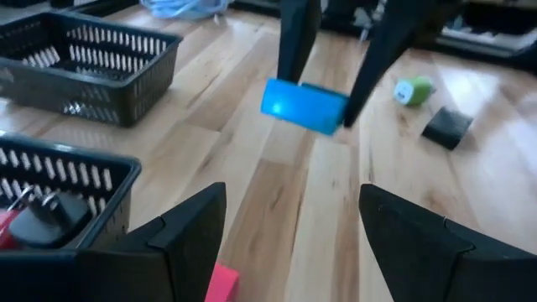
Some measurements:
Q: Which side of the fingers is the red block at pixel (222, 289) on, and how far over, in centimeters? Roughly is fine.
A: Something like 3 centimeters left.
